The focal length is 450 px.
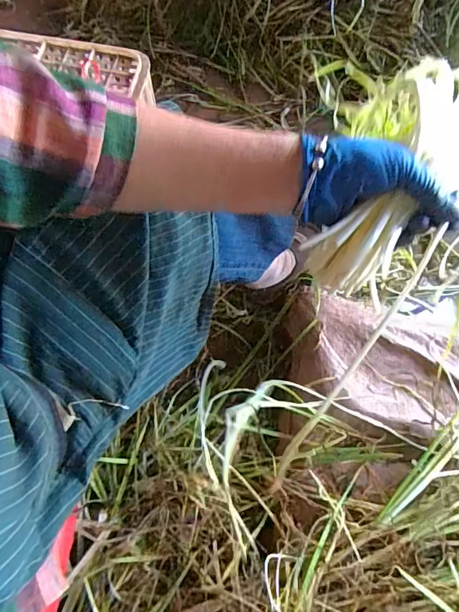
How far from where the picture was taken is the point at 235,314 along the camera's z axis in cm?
76.7

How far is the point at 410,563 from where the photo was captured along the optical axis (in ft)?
1.797

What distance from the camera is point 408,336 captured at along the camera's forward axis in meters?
0.658

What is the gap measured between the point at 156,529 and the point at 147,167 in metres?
0.496

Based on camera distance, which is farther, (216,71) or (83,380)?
(216,71)

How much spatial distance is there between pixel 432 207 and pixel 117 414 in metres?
0.353

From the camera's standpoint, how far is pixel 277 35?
93.8 cm

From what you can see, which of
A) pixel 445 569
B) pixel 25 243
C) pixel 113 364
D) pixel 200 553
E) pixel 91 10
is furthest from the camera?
pixel 91 10

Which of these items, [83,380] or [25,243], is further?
[83,380]

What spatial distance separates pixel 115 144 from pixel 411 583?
56.2 cm

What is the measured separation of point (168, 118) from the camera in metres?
0.305

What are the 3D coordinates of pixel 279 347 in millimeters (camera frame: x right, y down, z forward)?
(81, 62, 734)

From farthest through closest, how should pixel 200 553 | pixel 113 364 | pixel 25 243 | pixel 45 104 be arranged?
pixel 200 553 → pixel 113 364 → pixel 25 243 → pixel 45 104

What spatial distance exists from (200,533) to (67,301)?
0.366 meters

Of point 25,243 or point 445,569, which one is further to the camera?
point 445,569

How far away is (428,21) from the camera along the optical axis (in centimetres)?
86.1

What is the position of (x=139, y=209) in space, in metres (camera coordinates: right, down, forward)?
(-0.067, -0.075, 0.331)

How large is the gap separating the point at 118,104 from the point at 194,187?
0.075 metres

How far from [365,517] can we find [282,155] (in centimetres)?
46.4

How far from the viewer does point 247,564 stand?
58.4cm

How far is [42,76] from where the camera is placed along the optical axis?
0.889ft

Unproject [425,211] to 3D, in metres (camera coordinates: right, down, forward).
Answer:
(0.135, -0.067, 0.299)

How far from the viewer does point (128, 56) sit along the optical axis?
25.28 inches
